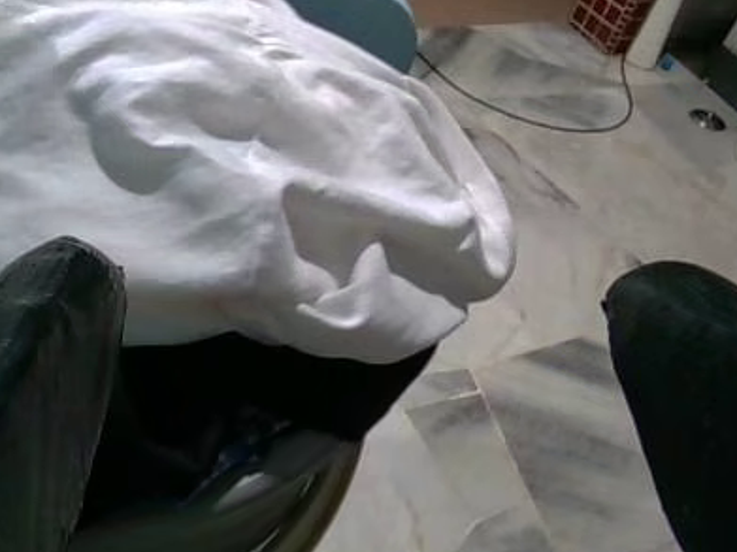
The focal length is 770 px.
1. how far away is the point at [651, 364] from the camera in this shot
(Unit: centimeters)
about 9.3 cm
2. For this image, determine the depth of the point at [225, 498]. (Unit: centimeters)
about 27.6 cm
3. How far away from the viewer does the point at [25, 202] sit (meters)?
about 0.227 m
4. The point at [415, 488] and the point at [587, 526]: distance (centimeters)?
about 22.1 cm
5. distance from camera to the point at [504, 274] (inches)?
about 15.0 in
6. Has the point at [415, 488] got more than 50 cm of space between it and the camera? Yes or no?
yes
